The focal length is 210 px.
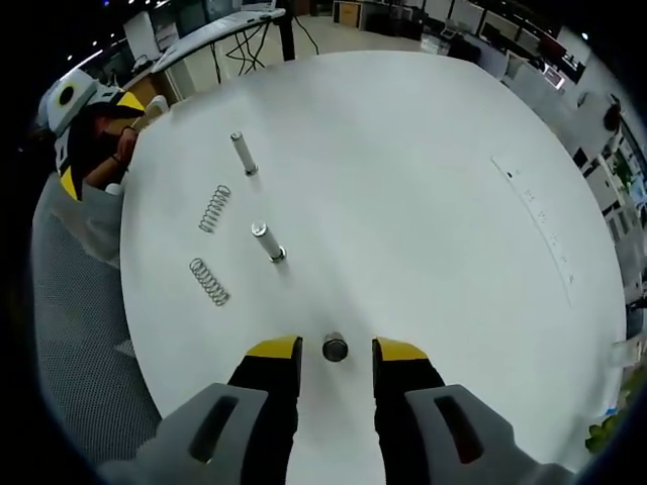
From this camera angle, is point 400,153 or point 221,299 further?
point 400,153

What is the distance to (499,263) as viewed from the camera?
0.634ft

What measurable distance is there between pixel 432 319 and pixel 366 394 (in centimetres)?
9.0

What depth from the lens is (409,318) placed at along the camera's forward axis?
0.574 feet

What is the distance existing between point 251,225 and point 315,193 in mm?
75

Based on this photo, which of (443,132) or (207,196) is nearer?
(207,196)

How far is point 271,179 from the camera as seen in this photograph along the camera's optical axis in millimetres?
225

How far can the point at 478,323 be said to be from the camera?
0.559ft

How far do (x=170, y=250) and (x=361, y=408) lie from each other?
0.839 ft

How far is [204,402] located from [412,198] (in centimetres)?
24.0

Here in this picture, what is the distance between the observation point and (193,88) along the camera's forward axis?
1.47 m

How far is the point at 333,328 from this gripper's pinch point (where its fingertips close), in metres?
0.05

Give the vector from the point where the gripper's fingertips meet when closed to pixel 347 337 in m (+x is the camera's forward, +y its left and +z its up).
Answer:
(0.044, -0.009, -0.016)

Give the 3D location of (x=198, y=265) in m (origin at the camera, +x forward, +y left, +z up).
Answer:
(0.189, 0.136, -0.019)

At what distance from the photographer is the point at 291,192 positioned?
0.718 feet

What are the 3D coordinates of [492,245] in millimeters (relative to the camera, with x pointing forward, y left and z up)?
(201, -191, 2)

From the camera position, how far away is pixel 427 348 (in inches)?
6.49

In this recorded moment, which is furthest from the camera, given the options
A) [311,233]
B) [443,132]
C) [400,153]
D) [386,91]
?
[386,91]

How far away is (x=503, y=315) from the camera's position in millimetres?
172

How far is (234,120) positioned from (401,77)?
35.3 centimetres

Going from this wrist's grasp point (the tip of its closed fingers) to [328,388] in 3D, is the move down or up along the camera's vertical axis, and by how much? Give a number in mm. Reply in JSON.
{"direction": "down", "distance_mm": 59}

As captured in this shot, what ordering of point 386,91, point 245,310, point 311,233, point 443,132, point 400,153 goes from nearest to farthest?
point 245,310, point 311,233, point 400,153, point 443,132, point 386,91

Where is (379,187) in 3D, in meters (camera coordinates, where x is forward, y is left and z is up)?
(0.222, -0.052, 0.064)

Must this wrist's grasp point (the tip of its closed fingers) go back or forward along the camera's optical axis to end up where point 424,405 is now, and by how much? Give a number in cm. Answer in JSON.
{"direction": "back", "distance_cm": 7.7}

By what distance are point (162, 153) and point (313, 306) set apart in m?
0.35

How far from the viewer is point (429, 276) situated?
18.8cm

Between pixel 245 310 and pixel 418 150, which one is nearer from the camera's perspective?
pixel 245 310
